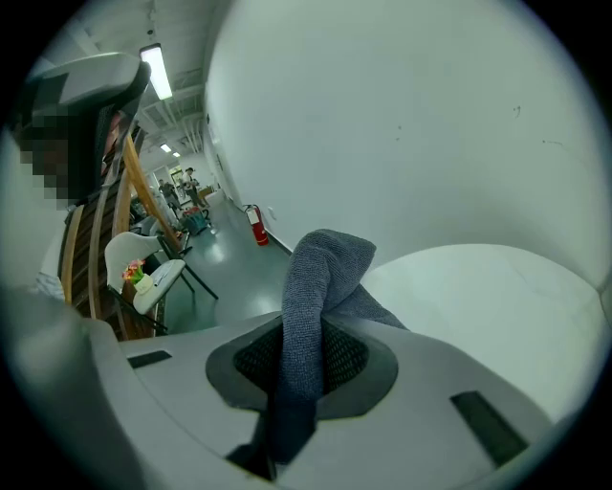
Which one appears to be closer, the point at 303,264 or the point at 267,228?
the point at 303,264

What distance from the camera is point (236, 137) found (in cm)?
106.4

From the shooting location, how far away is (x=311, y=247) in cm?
11.0

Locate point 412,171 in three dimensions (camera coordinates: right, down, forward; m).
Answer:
(0.242, -0.161, 0.265)

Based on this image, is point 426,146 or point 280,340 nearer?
point 280,340

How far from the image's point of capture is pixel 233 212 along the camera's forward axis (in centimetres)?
260.7

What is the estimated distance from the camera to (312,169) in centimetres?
54.5

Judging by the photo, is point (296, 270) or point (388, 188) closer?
point (296, 270)

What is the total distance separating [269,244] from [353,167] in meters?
1.314

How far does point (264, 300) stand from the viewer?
1.011m

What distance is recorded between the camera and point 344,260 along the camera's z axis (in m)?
0.115

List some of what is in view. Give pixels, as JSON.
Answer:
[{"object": "tabletop", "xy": [496, 286]}]

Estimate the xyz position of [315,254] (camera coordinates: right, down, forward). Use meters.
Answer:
(0.007, 0.009, 0.107)

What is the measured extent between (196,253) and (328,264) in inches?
87.44

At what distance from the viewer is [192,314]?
93.1 cm

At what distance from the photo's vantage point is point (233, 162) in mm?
1469

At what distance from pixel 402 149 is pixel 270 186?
854 millimetres

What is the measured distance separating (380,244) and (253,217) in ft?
3.959
